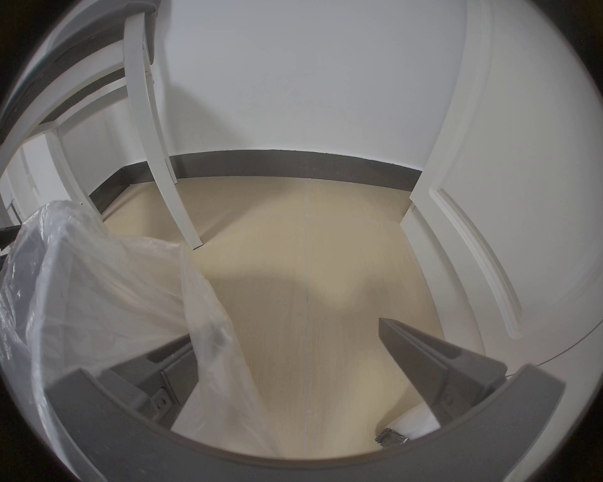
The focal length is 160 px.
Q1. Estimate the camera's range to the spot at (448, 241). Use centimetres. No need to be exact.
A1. 23 cm

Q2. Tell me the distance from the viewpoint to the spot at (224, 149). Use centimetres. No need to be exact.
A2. 45 cm

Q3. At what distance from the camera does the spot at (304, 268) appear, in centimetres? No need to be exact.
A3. 30 cm

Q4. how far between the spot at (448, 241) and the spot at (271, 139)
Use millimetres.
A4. 516 mm

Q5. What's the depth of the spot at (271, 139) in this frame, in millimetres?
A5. 441 mm

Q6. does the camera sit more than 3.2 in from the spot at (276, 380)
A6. Yep

